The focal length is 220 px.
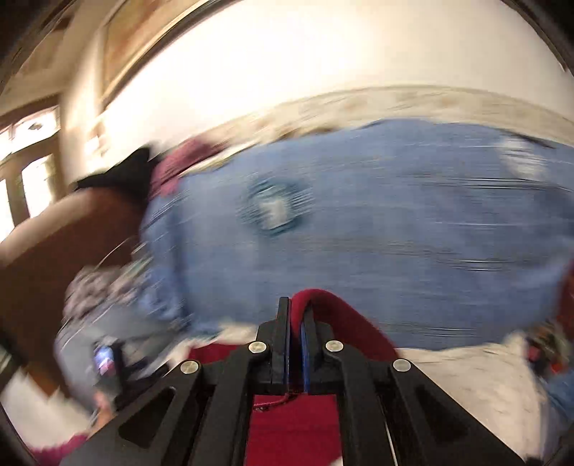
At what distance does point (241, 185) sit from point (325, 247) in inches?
9.97

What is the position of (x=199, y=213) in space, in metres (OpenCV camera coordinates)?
(-0.254, -0.083, 0.575)

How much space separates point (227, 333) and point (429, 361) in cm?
52.3

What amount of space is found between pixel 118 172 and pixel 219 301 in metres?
0.681

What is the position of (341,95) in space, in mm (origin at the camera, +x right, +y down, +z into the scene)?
(149, -437, 530)

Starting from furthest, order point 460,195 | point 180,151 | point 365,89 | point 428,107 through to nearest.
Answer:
point 180,151 > point 365,89 > point 428,107 > point 460,195

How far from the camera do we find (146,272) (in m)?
0.662

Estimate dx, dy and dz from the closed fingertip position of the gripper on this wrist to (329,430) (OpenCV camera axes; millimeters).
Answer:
(63, 276, 136)

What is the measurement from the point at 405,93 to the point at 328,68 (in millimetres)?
251

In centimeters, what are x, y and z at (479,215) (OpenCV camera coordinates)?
(35.5, -5.3, 29.9)

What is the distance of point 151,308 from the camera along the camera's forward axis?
0.561m

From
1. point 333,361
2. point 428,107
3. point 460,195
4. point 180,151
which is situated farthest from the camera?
point 180,151

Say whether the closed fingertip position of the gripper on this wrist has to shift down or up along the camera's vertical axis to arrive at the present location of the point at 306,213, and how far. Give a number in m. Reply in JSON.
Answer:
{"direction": "up", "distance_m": 0.099}

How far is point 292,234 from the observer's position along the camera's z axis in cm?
46.8

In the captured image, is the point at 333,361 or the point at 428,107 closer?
the point at 333,361

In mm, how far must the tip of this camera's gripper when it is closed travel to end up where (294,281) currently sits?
352

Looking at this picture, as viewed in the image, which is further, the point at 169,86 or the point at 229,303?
the point at 169,86

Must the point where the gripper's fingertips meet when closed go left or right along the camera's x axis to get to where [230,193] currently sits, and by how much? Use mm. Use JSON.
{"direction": "left", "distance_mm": 152}

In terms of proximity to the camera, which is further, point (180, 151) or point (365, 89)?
point (180, 151)

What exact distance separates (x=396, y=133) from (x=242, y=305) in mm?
532

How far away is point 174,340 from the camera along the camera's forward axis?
55.5 centimetres

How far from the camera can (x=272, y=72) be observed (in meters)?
0.577

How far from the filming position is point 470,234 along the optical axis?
1.013ft

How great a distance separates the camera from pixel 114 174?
64.3 cm

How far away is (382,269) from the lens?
1.300ft

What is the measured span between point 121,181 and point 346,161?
32.57 inches

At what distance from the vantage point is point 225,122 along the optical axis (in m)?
0.711
